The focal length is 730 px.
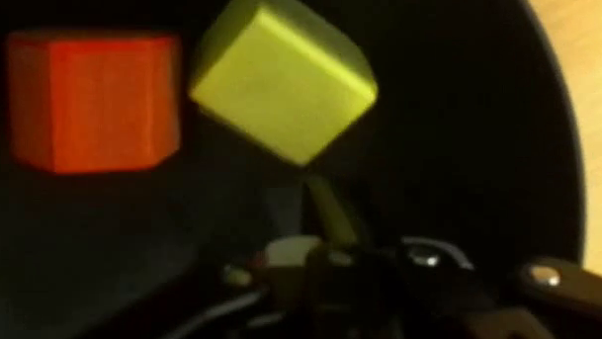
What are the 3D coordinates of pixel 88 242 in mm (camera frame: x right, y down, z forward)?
(-57, 20, 189)

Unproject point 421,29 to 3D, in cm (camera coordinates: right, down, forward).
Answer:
(2.6, -3.1, 16.5)

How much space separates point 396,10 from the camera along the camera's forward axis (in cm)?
16.5

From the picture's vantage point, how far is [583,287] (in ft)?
0.41

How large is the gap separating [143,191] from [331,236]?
0.233ft

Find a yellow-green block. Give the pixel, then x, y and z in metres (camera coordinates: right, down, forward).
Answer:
(286, 80), at (-0.003, -0.019, 0.157)

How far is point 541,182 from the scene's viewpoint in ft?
0.53

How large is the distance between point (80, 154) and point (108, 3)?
4.4 centimetres

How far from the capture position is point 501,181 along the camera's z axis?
16.8 centimetres

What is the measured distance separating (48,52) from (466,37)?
87 mm

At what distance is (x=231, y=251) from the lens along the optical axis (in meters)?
0.20

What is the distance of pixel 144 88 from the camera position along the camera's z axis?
0.15 m

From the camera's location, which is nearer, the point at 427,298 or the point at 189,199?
the point at 427,298

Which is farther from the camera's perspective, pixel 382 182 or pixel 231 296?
pixel 382 182

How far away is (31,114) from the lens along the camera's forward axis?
0.15m

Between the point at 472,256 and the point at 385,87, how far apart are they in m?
0.04

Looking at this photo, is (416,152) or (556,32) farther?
(556,32)

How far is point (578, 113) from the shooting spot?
23.6 centimetres

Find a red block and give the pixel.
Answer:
(111, 103)
